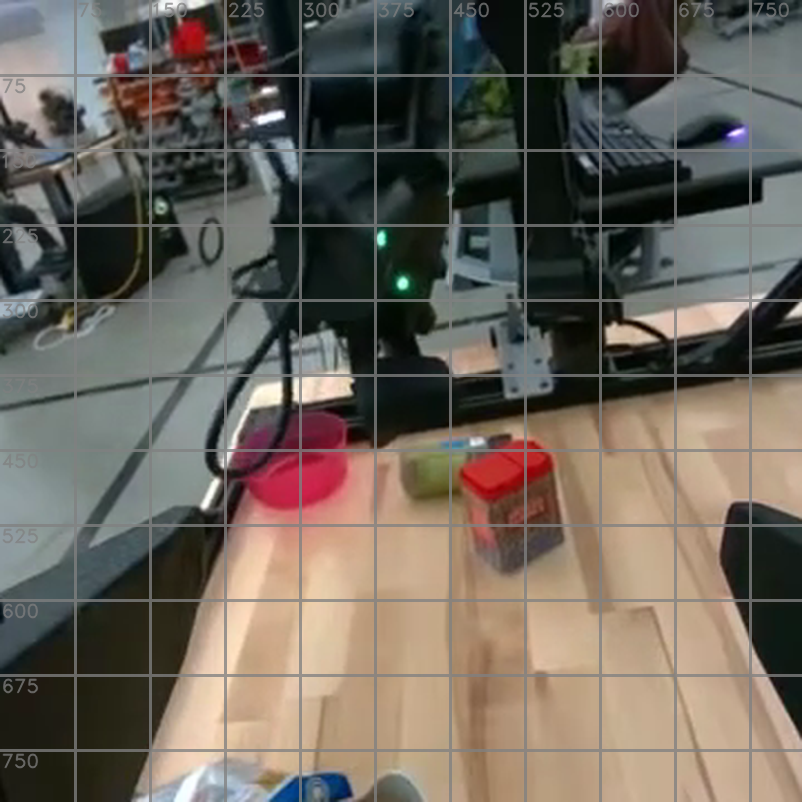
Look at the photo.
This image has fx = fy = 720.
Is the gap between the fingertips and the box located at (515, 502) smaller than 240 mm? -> nope
